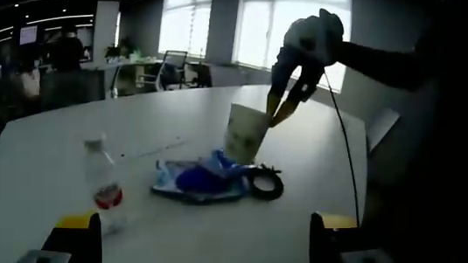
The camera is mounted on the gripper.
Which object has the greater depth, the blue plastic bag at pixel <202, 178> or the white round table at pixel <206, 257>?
blue plastic bag

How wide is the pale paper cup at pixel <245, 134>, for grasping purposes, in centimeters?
6

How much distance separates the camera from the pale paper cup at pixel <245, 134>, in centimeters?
26

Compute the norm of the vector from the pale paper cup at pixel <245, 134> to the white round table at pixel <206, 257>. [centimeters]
21

